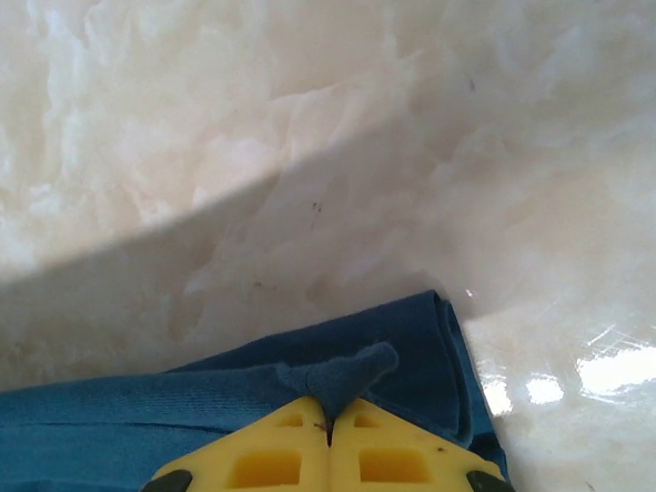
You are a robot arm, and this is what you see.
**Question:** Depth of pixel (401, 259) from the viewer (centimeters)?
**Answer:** 14.6 centimeters

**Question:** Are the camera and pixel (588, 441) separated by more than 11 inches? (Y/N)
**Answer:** N

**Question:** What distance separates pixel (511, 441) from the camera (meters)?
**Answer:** 0.149 meters

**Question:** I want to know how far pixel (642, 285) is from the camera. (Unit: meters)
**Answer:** 0.124 meters

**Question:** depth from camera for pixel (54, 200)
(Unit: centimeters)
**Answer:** 19.1 centimeters

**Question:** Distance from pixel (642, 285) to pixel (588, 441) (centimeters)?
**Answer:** 5.5 centimeters

